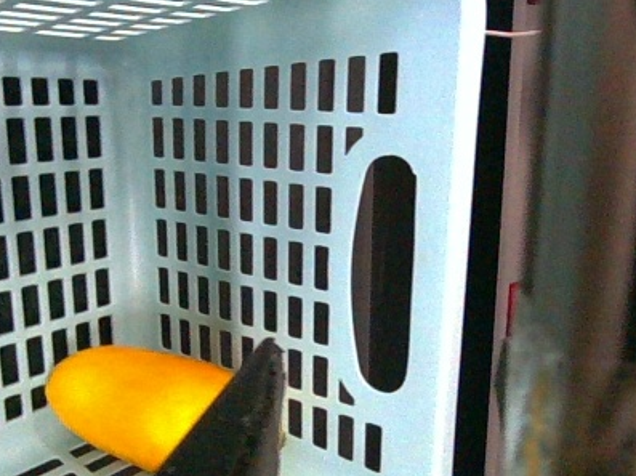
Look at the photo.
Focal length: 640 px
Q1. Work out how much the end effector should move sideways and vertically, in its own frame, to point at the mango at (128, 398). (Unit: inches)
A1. 3.9 in left, 5.8 in down

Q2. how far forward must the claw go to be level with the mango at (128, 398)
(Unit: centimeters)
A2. about 14.3 cm

